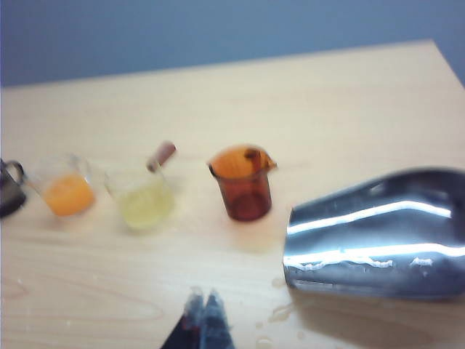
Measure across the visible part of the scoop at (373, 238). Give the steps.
Real span ~ 10.1 cm
Endpoints: (373, 179), (373, 295)
Span in the image = 295 - 179 = 116 px
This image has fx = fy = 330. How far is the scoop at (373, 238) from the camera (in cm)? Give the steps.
Distance = focal length * real span / span in the image = 330 * 10.1 / 116 = 28.7 cm
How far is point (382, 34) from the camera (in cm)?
62.6
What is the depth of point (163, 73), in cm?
76.3
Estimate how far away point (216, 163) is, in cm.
32.8
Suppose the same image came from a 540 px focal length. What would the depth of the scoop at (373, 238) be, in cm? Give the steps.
Distance = focal length * real span / span in the image = 540 * 10.1 / 116 = 47.0 cm
